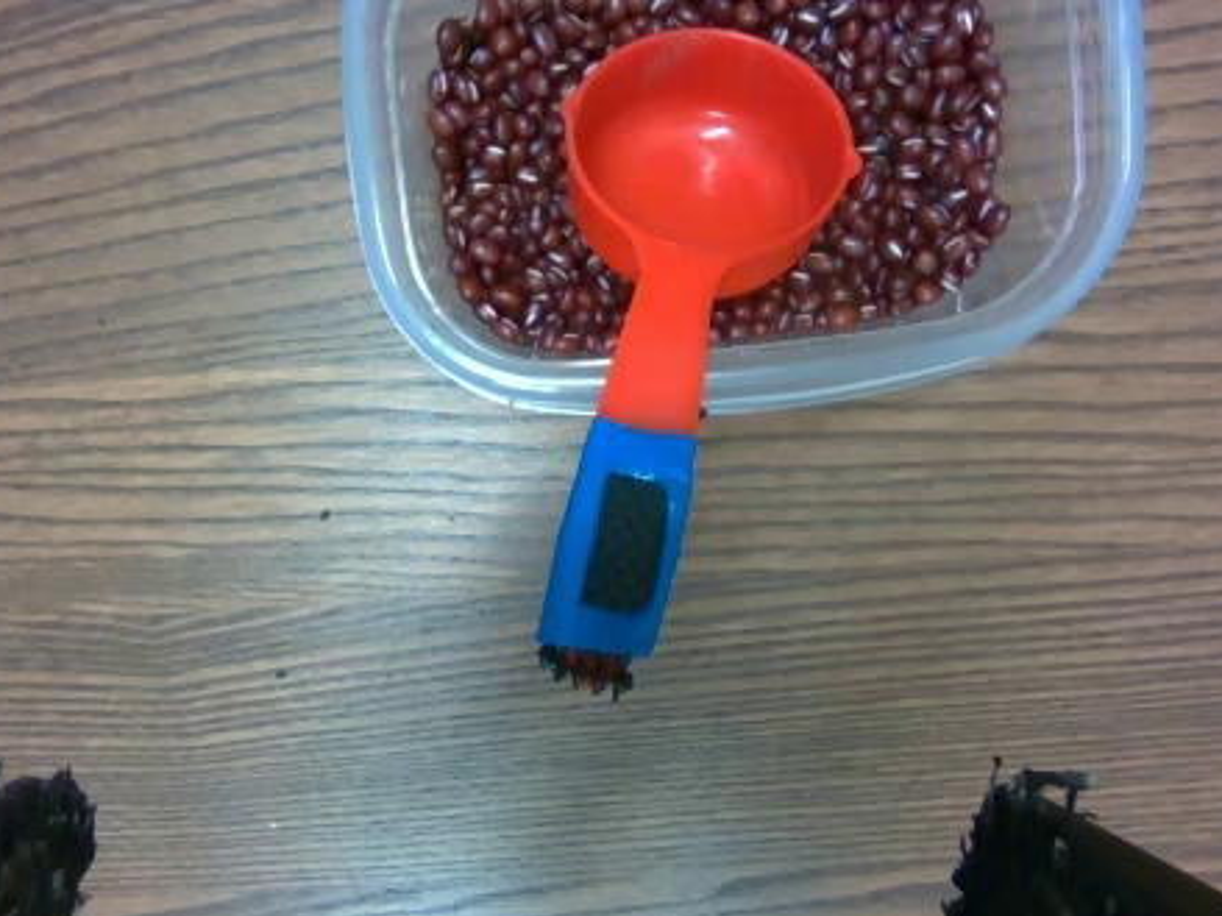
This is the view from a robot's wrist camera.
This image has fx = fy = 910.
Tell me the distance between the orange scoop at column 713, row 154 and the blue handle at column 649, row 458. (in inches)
It's about 4 in.
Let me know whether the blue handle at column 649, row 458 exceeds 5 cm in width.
no
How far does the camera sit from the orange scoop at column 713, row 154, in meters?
0.23 m from the camera.
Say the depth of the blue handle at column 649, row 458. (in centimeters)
Close to 18 cm.
